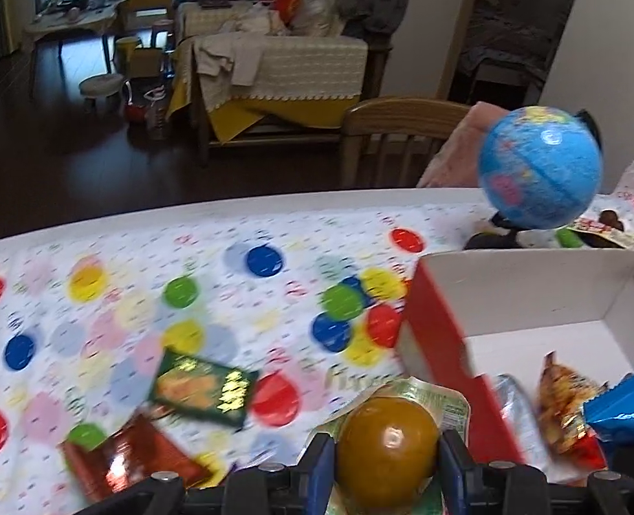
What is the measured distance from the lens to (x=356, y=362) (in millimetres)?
434

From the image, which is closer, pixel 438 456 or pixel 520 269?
pixel 438 456

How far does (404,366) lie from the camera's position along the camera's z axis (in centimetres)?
42.7

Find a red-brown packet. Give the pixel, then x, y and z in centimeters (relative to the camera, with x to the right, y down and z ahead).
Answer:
(131, 467), at (-12.9, 13.4, 28.6)

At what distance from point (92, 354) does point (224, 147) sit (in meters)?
1.95

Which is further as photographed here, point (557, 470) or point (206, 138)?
point (206, 138)

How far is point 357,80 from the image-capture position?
6.501 feet

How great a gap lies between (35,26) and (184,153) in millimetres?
1809

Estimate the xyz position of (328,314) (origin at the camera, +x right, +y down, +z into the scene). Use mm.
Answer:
(12, 56, 476)

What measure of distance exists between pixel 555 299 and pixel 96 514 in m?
0.48

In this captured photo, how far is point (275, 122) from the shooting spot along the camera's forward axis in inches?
83.95

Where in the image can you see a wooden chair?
(396, 138)

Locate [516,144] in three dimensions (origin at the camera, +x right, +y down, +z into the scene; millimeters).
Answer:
(194, -118, 447)

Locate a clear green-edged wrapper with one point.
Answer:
(384, 455)

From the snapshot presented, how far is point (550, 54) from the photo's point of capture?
307.8cm

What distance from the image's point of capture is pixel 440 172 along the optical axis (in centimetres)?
97.5

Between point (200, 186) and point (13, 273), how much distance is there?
5.107ft

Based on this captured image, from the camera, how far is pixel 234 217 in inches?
23.27

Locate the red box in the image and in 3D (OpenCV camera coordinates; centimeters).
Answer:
(441,341), at (9.3, 6.3, 35.1)

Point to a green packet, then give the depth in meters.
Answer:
(202, 386), 0.375 meters

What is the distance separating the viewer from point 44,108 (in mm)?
2631

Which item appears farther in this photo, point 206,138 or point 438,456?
point 206,138
